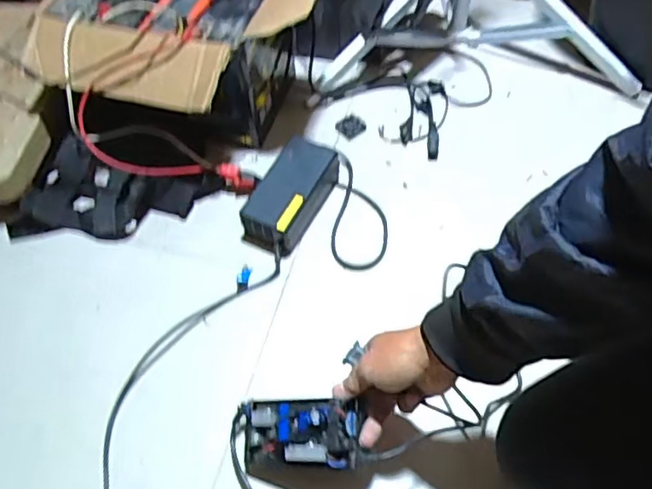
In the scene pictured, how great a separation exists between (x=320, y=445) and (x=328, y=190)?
1.302 ft

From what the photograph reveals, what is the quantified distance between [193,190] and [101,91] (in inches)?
7.29

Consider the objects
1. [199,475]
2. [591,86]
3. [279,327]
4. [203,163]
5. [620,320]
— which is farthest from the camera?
[591,86]

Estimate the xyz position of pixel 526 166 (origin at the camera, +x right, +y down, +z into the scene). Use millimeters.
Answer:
(311, -121, 882)

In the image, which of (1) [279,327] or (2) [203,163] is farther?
(2) [203,163]

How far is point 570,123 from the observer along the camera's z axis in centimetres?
92.3

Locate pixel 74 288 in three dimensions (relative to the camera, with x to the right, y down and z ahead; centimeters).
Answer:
(-35.5, 6.2, 80.1)

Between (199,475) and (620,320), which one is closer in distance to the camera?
(620,320)

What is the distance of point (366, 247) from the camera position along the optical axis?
0.809 meters

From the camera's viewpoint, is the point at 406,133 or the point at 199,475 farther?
the point at 406,133

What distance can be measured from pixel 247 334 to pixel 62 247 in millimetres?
311

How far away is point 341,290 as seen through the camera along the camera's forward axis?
78.6cm

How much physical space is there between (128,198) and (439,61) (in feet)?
1.909

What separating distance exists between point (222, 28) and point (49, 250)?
0.403m

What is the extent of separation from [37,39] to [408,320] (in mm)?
642

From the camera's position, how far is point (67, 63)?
0.770 m

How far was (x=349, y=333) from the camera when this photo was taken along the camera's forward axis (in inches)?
30.26

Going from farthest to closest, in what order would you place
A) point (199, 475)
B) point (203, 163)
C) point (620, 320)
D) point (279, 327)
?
point (203, 163) > point (279, 327) > point (199, 475) > point (620, 320)

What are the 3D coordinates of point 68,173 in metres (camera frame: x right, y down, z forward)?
(-0.387, -0.107, 0.855)

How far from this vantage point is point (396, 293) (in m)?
0.787

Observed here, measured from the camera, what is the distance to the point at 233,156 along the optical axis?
89.8cm

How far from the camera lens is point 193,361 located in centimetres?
72.6

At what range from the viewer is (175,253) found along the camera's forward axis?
81.9 centimetres
